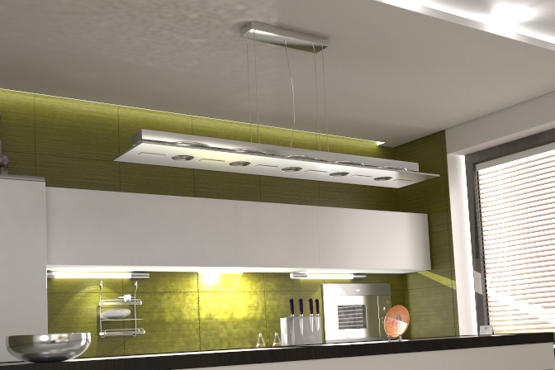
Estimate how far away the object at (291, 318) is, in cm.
504.7
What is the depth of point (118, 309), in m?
4.42
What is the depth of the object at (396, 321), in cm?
402.9
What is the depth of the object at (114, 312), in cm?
441.9
